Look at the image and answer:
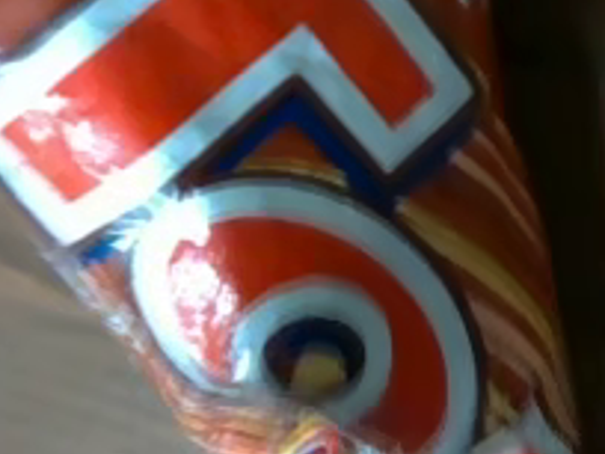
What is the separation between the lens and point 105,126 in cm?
7.6

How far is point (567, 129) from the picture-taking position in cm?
9.3

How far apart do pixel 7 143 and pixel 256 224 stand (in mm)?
19

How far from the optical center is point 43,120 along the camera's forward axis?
77 millimetres

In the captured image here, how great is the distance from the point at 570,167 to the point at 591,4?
1.7 cm

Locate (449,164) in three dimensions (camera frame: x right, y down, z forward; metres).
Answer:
(0.013, -0.005, 0.081)

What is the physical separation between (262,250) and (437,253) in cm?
1.5

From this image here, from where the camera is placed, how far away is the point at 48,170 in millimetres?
78

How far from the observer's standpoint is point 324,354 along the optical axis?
80mm

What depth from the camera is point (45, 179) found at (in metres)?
0.079

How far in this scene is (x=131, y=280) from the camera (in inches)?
3.16

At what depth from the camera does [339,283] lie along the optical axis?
0.079 metres

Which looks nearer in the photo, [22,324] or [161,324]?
[161,324]

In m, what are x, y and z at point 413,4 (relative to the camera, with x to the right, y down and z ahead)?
(0.009, -0.018, 0.077)

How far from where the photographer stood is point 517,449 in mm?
90

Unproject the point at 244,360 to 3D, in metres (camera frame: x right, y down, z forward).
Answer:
(-0.004, 0.011, 0.080)

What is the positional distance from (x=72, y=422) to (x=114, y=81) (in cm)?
10.4

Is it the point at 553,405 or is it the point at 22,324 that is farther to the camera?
the point at 22,324
